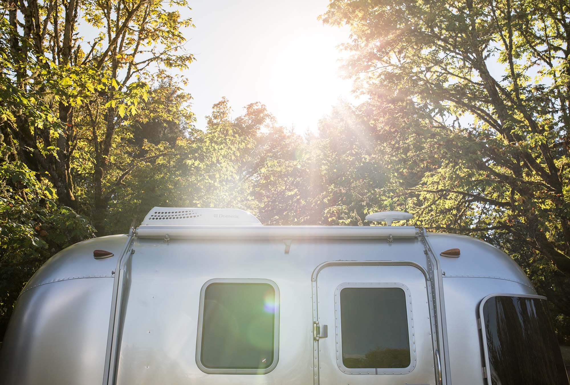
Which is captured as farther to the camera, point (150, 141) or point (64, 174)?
point (150, 141)

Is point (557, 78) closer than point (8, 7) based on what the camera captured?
No

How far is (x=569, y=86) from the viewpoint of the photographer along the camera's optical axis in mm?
10875

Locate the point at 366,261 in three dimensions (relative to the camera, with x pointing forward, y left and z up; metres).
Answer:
(4.24, -0.78, -0.65)

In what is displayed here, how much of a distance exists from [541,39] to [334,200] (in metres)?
7.59

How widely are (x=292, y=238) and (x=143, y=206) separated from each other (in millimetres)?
9505

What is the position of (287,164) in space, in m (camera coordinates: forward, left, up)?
(16.08, -0.09, 1.02)

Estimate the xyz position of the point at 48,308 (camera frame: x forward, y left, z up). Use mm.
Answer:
(3963, 2096, -1031)

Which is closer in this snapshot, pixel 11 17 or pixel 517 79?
pixel 11 17

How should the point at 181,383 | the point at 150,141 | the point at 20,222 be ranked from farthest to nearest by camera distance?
the point at 150,141 > the point at 20,222 > the point at 181,383

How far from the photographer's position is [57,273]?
164 inches

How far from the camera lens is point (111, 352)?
12.4 ft

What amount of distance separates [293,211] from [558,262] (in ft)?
28.2

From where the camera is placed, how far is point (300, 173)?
50.7ft

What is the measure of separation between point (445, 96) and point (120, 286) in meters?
10.5

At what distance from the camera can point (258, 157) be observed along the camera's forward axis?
29.3 m

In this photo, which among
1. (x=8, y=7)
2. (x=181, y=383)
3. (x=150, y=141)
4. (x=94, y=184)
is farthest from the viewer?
(x=150, y=141)

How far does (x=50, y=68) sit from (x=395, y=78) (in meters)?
8.48

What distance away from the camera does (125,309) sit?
3965mm

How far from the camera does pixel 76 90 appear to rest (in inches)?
302

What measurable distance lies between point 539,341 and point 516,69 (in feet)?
37.6

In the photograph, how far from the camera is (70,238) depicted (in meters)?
8.93

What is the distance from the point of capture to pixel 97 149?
45.9ft
